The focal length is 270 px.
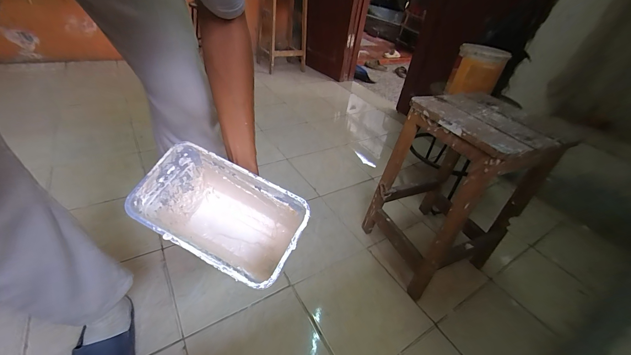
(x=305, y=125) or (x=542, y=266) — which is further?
(x=305, y=125)

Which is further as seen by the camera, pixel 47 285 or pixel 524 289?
pixel 524 289

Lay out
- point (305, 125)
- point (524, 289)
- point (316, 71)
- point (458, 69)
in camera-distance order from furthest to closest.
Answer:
point (316, 71), point (305, 125), point (524, 289), point (458, 69)

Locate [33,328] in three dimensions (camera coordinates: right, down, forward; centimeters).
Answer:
(-67.4, 36.0, 64.7)

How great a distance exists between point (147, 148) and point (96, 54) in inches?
50.49

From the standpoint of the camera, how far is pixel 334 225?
1.00 metres

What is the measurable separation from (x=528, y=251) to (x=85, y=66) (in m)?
2.87

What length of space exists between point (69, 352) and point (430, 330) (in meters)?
0.92

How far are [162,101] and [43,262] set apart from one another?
33.2cm

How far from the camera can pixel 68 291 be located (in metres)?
0.48

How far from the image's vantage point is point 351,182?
1369 millimetres

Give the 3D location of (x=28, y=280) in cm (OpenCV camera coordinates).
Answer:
(-46.1, 16.6, 43.5)

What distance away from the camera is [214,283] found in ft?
2.62

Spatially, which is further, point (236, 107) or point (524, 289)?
point (524, 289)

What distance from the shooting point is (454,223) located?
687mm

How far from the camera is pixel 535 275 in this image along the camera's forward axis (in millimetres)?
1161

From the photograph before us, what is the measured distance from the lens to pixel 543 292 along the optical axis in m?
1.13

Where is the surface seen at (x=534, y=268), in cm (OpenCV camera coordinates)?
(93.7, 38.9, 115.8)

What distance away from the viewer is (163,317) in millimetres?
706

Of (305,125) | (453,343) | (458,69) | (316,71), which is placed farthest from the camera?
(316,71)

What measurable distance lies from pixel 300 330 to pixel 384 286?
0.30m

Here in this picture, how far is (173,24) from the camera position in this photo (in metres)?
0.46

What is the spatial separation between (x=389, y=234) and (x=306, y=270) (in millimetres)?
298
